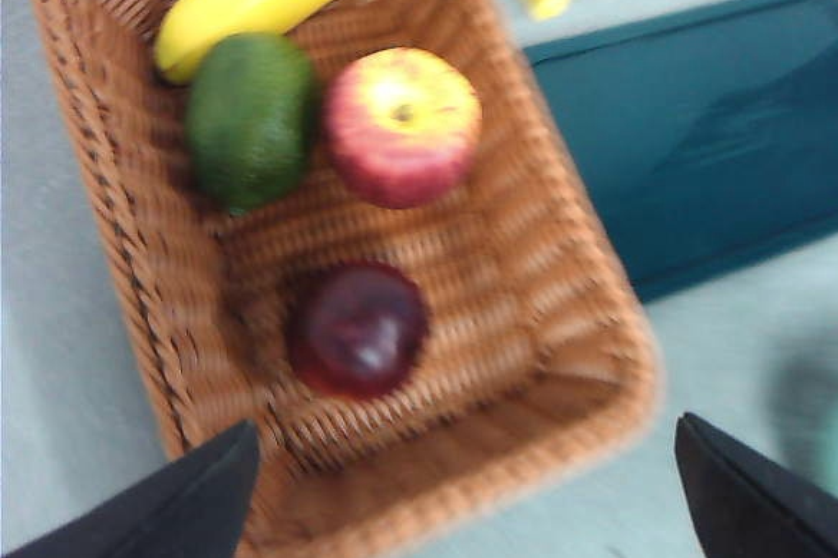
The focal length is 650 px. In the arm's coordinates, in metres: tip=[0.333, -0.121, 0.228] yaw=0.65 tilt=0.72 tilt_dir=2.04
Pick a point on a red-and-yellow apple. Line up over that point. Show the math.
Red-and-yellow apple: pixel (403, 112)
Spot straight below the gripper: (416, 477)
Gap right in the picture: about -0.011 m
Gap up in the picture: about 0.147 m
Picture right, in the arm's axes = (cos(yaw), sin(yaw)) = (cos(0.65), sin(0.65)) = (0.796, 0.605)
Picture up, in the arm's axes = (-sin(yaw), cos(yaw)) = (-0.605, 0.796)
Move = gap right * picture right + gap up * picture up = -0.011 * (0.796, 0.605) + 0.147 * (-0.605, 0.796) = (-0.098, 0.110) m
New position = tip + move = (0.333, -0.121) + (-0.098, 0.110) = (0.235, -0.011) m
Distance to move = sqrt((-0.098)^2 + 0.110^2) = 0.147 m
Lined up to begin with (within 0.02 m)? 0.147 >= 0.02, so no
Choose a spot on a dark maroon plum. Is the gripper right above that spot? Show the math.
Dark maroon plum: pixel (359, 320)
Spot straight below the gripper: (416, 477)
Gap right in the picture: about -0.026 m
Gap up in the picture: about 0.057 m
Picture right, in the arm's axes = (cos(yaw), sin(yaw)) = (cos(0.65), sin(0.65)) = (0.796, 0.605)
Picture up, in the arm's axes = (-sin(yaw), cos(yaw)) = (-0.605, 0.796)
Move = gap right * picture right + gap up * picture up = -0.026 * (0.796, 0.605) + 0.057 * (-0.605, 0.796) = (-0.055, 0.030) m
New position = tip + move = (0.333, -0.121) + (-0.055, 0.030) = (0.278, -0.091) m
Distance to move = sqrt((-0.055)^2 + 0.030^2) = 0.063 m
Lined up (within 0.02 m)? 0.063 >= 0.02, so no
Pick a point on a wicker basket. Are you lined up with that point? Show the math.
Wicker basket: pixel (531, 385)
Spot straight below the gripper: (416, 477)
Gap right in the picture: about 0.059 m
Gap up in the picture: about 0.046 m
Picture right, in the arm's axes = (cos(yaw), sin(yaw)) = (cos(0.65), sin(0.65)) = (0.796, 0.605)
Picture up, in the arm's axes = (-sin(yaw), cos(yaw)) = (-0.605, 0.796)
Move = gap right * picture right + gap up * picture up = 0.059 * (0.796, 0.605) + 0.046 * (-0.605, 0.796) = (0.019, 0.072) m
New position = tip + move = (0.333, -0.121) + (0.019, 0.072) = (0.352, -0.049) m
Distance to move = sqrt(0.019^2 + 0.072^2) = 0.074 m
Lined up (within 0.02 m)? 0.074 >= 0.02, so no
